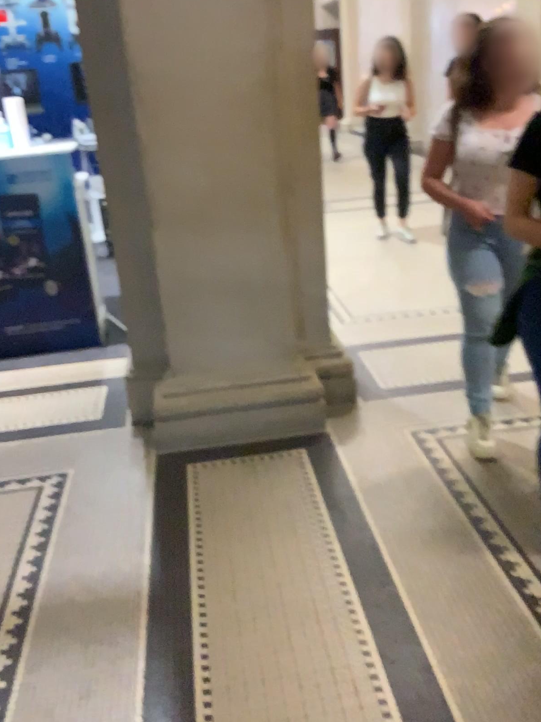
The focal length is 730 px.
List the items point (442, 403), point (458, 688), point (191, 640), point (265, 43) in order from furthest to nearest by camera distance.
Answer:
1. point (442, 403)
2. point (265, 43)
3. point (191, 640)
4. point (458, 688)

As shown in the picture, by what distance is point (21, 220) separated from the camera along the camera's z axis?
3963 mm

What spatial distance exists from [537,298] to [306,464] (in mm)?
1215

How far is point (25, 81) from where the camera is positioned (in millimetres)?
4036

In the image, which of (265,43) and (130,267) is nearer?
(265,43)

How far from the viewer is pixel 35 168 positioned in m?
3.90

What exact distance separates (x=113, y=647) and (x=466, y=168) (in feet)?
6.46

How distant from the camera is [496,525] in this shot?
93.2 inches

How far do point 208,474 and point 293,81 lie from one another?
1560 mm

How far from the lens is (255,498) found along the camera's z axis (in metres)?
2.66

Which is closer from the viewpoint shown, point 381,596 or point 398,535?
point 381,596

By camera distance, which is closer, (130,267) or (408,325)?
(130,267)

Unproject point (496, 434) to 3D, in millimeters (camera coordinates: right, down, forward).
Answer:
(875, 282, 2832)

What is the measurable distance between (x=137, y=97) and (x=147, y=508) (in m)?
1.52

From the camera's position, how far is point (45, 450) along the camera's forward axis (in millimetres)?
3142

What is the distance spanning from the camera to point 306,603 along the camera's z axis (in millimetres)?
2114

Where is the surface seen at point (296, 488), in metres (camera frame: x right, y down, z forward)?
(0.10, 0.47, 2.71)

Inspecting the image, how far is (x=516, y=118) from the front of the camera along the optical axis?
250 centimetres

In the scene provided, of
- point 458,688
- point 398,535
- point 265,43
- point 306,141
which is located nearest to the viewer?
point 458,688

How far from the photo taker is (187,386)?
302cm

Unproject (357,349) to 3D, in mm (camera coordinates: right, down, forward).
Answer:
(471, -65, 3952)

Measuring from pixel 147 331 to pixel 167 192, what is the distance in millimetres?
651

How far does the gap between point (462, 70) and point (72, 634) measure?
226 cm
